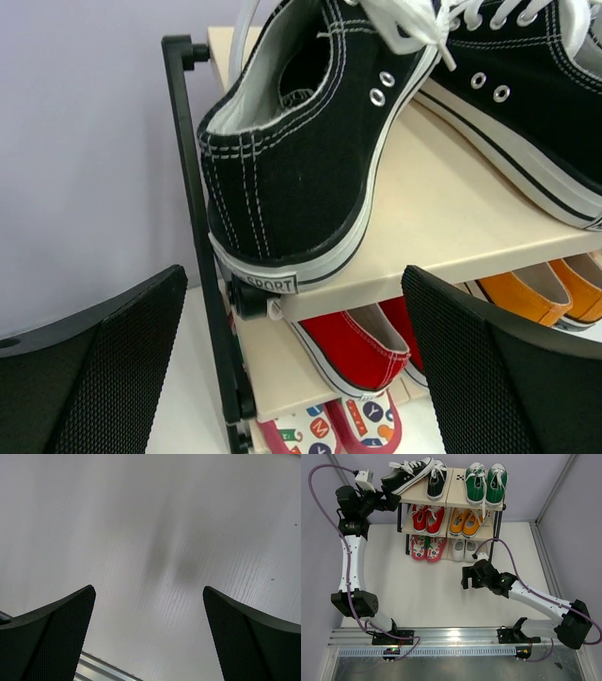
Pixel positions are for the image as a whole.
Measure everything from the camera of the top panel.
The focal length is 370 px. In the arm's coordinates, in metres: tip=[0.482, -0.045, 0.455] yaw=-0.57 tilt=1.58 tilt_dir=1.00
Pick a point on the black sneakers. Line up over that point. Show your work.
Black sneakers: pixel (282, 179)
Spot straight below the gripper: (293, 274)
Gap right in the image ≈ -0.008 m
Gap up in the image ≈ 0.003 m
Image right, in the arm's axes = (cos(yaw), sin(yaw)) = (cos(-0.57), sin(-0.57)) = (0.842, -0.540)
Image up, in the arm's axes = (-sin(yaw), cos(yaw)) = (0.540, 0.842)
Move = gap right × image right + gap up × image up = -0.008 × (0.842, -0.540) + 0.003 × (0.540, 0.842) = (-0.005, 0.007) m
Goal = tip + move = (0.482, -0.045) + (-0.005, 0.007) = (0.477, -0.038) m
Length of the move = √((-0.005)² + 0.007²) = 0.009 m
Already lined up (within 0.02 m)? 0.009 < 0.02, so yes
